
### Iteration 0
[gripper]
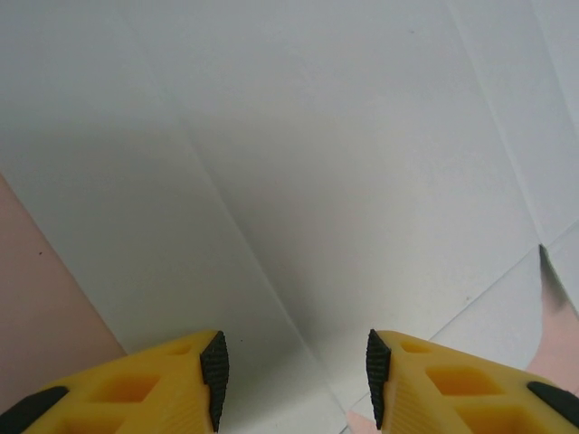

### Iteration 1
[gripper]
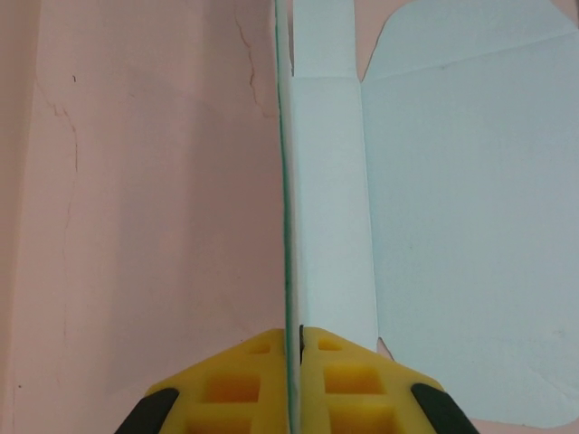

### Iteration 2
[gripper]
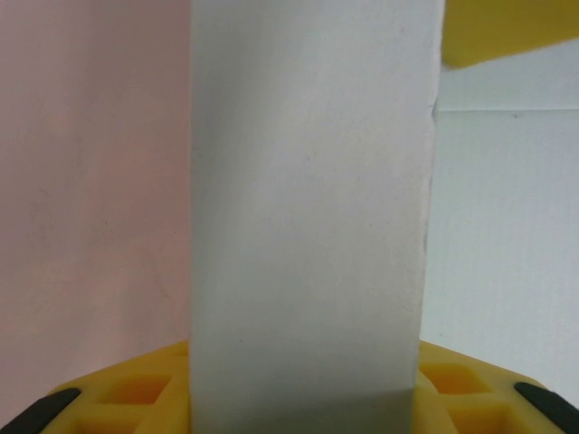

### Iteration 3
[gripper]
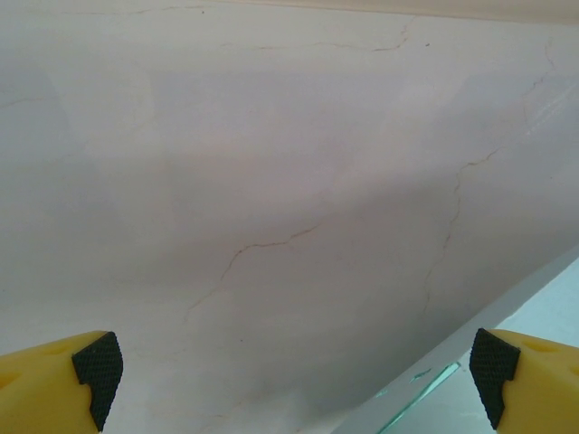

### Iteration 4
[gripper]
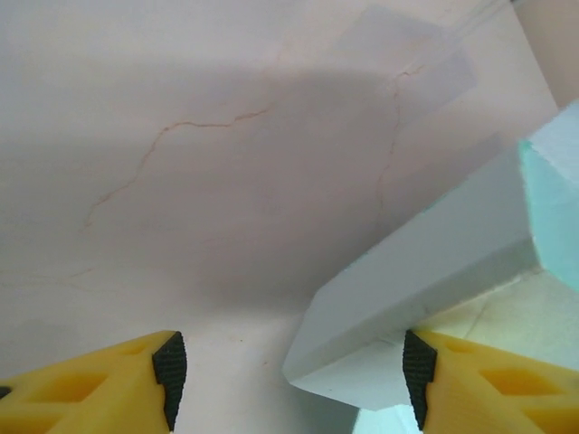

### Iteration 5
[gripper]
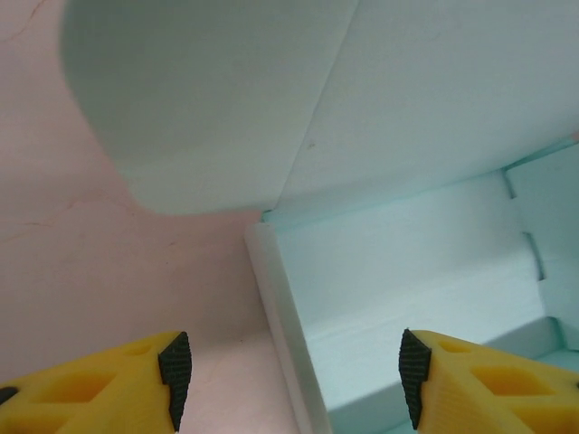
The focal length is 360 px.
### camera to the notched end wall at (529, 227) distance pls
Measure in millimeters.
Roughly 191 mm

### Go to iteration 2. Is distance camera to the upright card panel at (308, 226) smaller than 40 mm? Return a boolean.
False

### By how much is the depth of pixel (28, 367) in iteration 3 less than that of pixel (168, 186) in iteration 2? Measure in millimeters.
91 mm

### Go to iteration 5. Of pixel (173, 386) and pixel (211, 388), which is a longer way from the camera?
Pixel (211, 388)

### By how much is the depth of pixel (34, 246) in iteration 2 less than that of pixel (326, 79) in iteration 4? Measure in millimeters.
95 mm

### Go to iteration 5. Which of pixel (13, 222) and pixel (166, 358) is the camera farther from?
Pixel (13, 222)

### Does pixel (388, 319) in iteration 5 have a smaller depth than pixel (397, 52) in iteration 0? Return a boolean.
False

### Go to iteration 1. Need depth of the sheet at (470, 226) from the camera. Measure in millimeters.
Roughly 174 mm

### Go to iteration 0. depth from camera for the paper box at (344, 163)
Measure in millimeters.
Roughly 112 mm

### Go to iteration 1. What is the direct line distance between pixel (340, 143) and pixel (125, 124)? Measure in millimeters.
Roughly 175 mm

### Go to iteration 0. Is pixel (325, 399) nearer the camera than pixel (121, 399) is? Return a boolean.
False

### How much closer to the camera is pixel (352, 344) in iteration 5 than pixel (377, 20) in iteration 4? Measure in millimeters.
186 mm

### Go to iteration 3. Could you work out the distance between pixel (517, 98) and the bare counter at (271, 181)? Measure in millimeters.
Roughly 338 mm

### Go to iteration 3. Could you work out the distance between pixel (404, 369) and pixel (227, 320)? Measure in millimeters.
Roughly 135 mm

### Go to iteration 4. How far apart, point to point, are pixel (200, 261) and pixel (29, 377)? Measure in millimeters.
Roughly 105 mm

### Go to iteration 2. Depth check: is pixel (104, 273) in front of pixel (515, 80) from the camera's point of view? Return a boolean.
False

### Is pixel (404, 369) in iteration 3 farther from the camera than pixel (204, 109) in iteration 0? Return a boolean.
True

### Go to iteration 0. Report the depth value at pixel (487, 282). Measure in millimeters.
Roughly 138 mm

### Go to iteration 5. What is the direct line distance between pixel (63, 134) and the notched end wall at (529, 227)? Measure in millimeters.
Roughly 231 mm

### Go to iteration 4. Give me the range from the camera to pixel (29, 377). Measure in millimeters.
Roughly 68 mm

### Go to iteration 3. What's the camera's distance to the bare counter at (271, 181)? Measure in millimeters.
Roughly 307 mm

